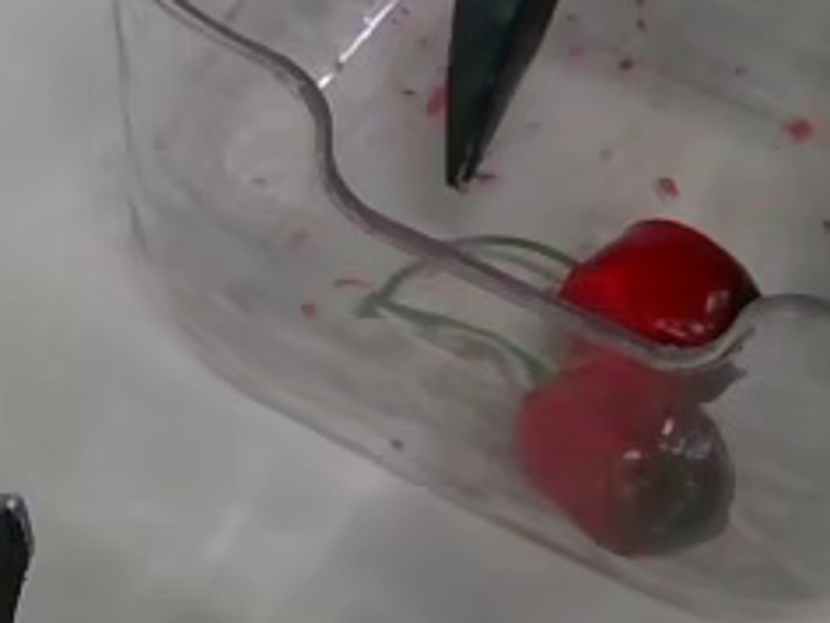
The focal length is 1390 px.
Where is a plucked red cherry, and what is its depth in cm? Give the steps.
Position in the image: (618, 446)
Edge pixels: (552, 382), (708, 537)
Size in pixels = √((708 - 552)² + (537 - 382)²) = 220 px
True size ≈ 3.3 cm
Distance from the camera = focal length · true size / size in pixels = 1390 · 3.3 / 220 = 20.9 cm
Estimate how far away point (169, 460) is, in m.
0.203
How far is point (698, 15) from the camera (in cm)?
27.3
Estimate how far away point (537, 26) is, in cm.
24.4
